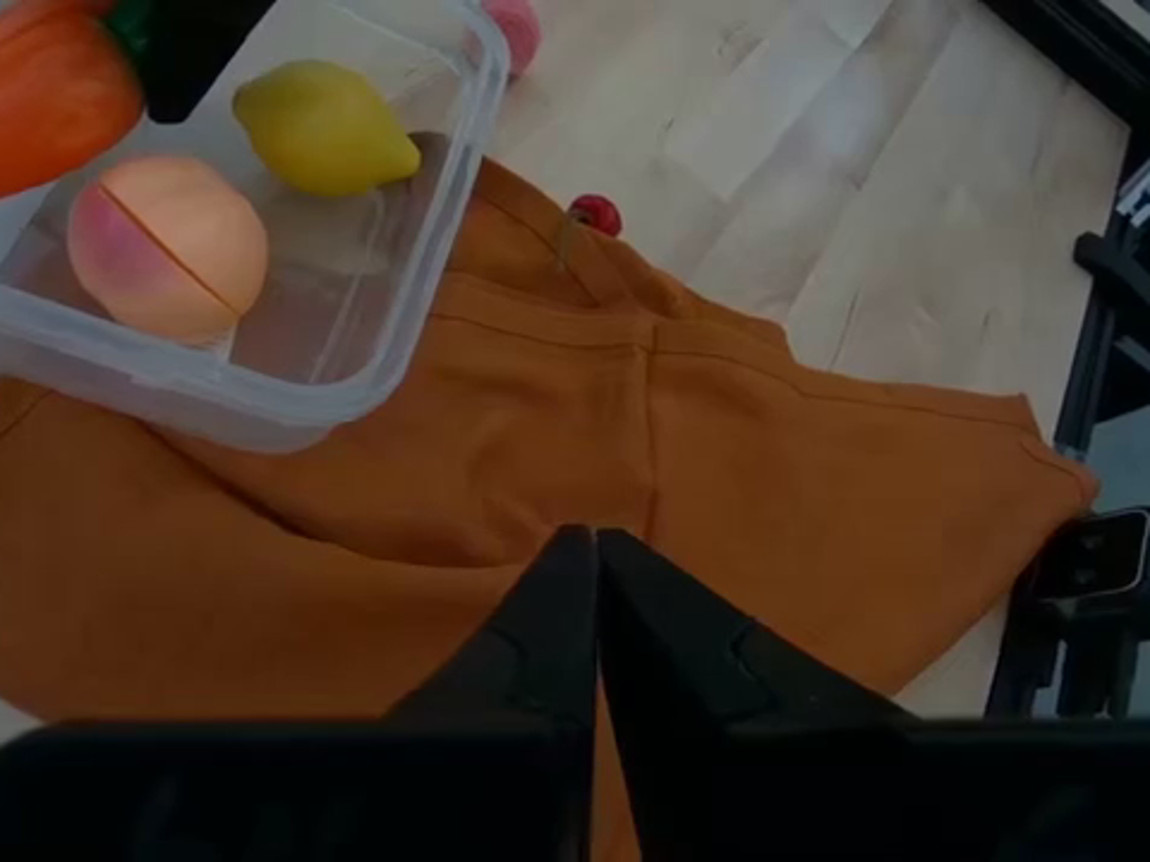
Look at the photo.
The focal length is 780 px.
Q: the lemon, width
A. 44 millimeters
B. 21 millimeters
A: A
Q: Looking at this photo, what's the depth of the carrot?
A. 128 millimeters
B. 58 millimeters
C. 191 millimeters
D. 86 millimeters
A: C
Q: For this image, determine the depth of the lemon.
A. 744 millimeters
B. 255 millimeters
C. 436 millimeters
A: B
